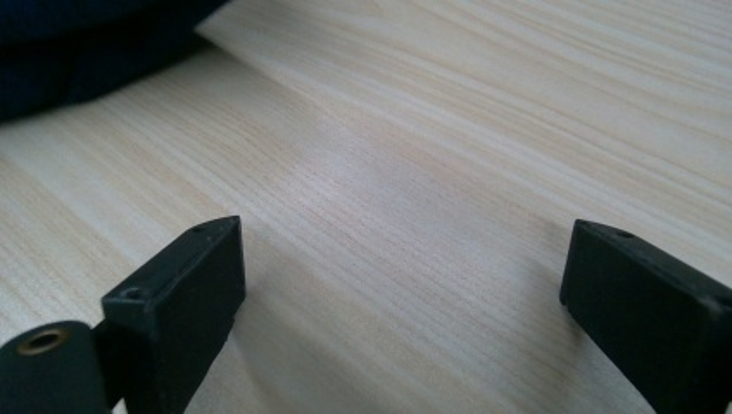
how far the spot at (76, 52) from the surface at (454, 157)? 13.5 centimetres.
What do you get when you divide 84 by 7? 84 divided by 7 is 12.
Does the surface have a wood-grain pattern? Yes, it does
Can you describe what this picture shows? Two black gripper jaws are held open over a pale wood-grain surface, with something dark blue, possibly fabric, in the upper left corner.
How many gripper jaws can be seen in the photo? Two jaws
